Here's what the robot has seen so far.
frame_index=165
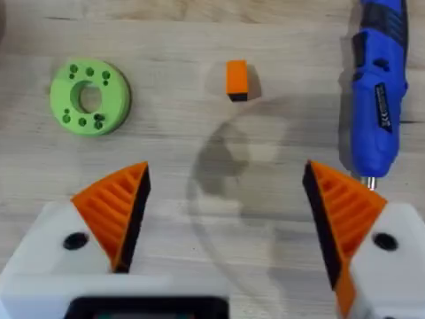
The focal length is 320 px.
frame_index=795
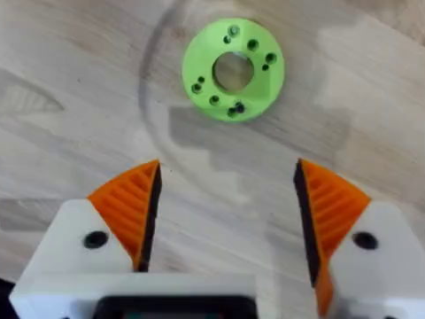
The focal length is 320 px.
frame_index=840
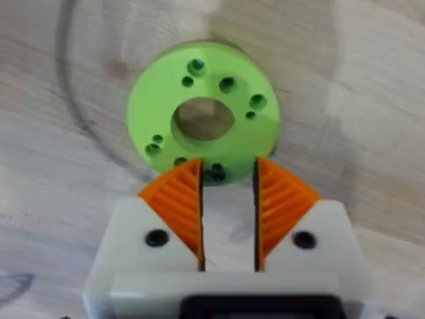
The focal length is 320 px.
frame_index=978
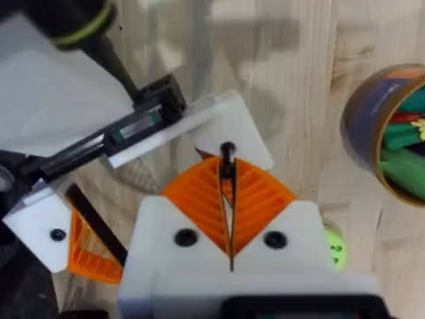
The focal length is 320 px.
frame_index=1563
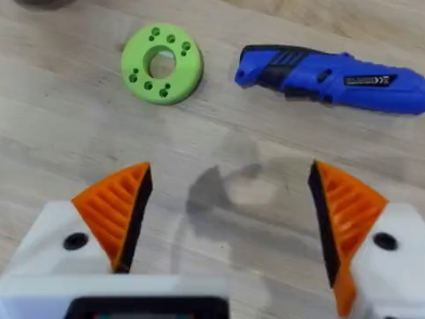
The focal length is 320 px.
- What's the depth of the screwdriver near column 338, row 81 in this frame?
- 31.7 cm.
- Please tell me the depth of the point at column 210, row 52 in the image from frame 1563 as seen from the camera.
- 37.4 cm.
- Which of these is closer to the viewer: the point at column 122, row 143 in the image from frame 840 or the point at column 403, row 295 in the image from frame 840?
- The point at column 122, row 143 in the image from frame 840.
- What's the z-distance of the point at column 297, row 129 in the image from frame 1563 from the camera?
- 36.1 cm.
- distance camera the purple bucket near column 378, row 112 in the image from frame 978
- 30.3 cm.
